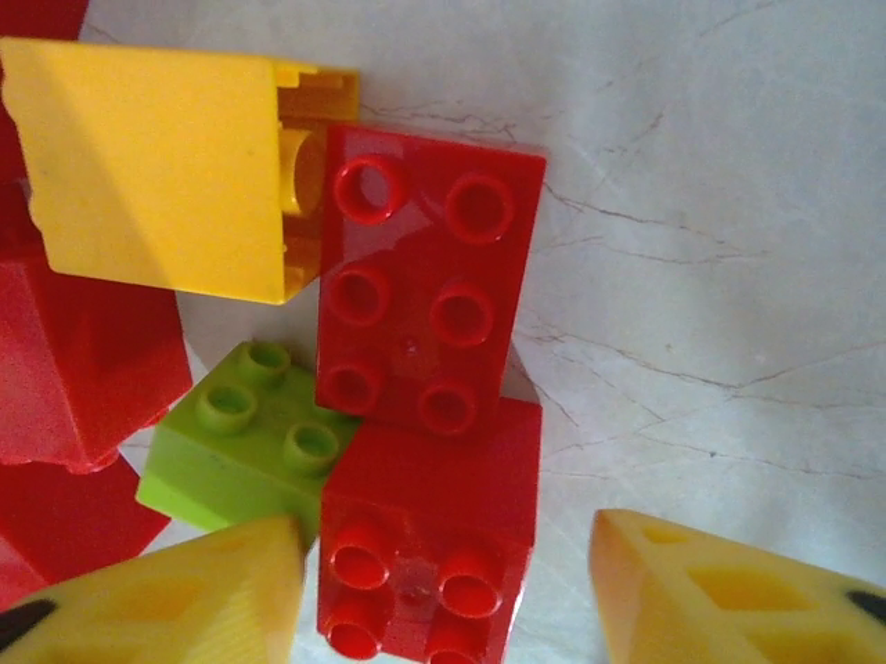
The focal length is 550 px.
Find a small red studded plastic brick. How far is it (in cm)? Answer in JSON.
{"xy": [429, 222], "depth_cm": 7.9}
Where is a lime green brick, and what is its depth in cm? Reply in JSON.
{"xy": [244, 450], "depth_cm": 9.2}
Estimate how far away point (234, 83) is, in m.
0.065
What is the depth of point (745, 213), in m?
0.088
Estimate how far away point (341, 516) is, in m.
0.084
